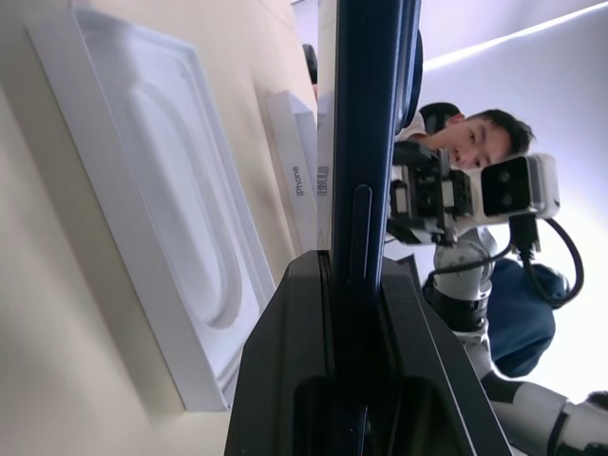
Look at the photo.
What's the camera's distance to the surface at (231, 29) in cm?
31.1
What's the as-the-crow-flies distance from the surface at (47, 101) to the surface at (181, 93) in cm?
9.3
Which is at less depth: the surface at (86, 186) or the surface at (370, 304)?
surface at (370, 304)
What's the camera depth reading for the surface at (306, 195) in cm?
37.1
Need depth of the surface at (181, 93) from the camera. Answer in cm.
21.3
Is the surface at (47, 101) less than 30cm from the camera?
yes
